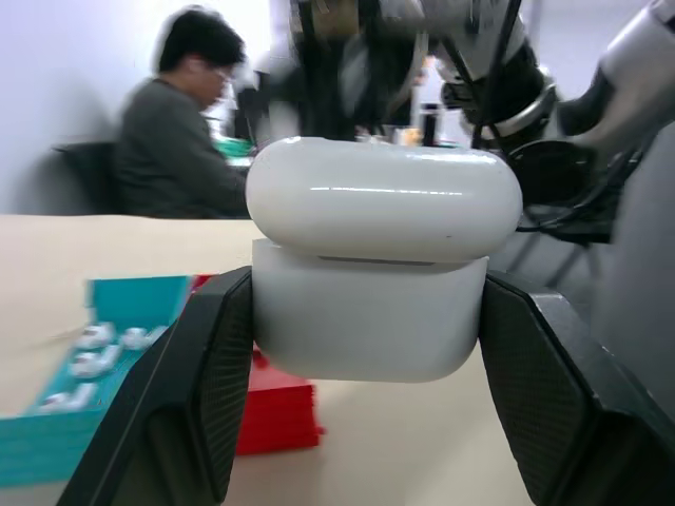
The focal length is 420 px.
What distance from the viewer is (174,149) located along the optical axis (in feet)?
3.063

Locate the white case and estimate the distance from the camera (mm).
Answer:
(385,258), 82 mm

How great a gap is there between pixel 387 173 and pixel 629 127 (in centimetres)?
32.3

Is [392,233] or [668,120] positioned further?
[668,120]

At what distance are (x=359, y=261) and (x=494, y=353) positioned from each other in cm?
3.4

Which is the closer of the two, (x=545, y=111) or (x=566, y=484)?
(x=566, y=484)

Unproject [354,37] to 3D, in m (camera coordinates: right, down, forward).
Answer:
(0.009, -0.098, 0.187)

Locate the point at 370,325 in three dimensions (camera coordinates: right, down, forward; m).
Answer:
(0.007, 0.015, 0.085)

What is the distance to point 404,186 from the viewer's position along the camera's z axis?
0.252 feet

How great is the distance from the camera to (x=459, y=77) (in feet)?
0.973

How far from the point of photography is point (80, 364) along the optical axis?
28.7cm

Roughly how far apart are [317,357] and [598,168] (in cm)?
34.0

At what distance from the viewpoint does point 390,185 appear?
7.7 cm

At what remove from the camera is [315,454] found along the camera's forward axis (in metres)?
0.220

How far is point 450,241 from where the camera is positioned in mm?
78

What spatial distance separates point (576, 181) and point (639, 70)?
0.087m

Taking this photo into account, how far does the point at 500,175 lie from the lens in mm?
80

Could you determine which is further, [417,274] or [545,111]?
[545,111]
